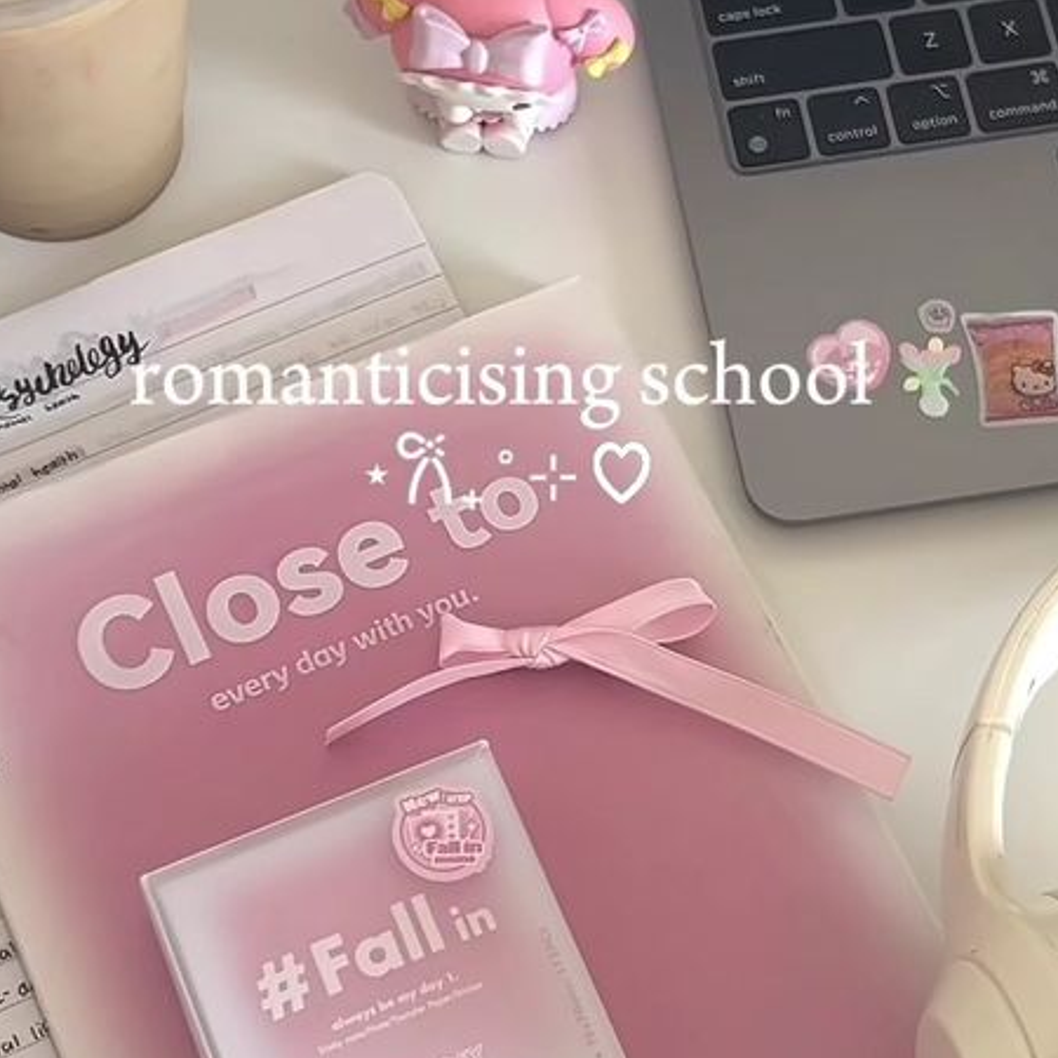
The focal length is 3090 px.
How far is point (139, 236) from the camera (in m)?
0.746
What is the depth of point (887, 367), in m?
0.714
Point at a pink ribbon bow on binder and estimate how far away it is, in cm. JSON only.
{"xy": [652, 668], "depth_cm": 68.2}
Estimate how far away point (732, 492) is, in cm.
71.4
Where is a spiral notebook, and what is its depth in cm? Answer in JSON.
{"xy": [690, 918], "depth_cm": 66.4}
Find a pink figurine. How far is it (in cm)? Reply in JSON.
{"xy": [492, 31], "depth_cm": 72.4}
